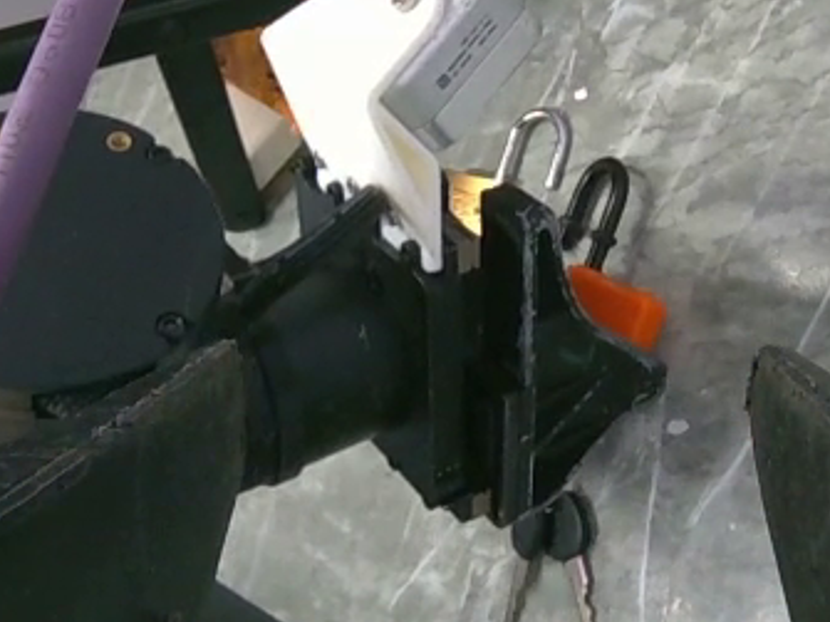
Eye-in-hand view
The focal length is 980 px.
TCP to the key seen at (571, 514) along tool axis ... 0.068 m
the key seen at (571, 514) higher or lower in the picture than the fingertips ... lower
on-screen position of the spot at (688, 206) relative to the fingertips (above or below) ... above
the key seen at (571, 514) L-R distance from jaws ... 0.019 m to the right
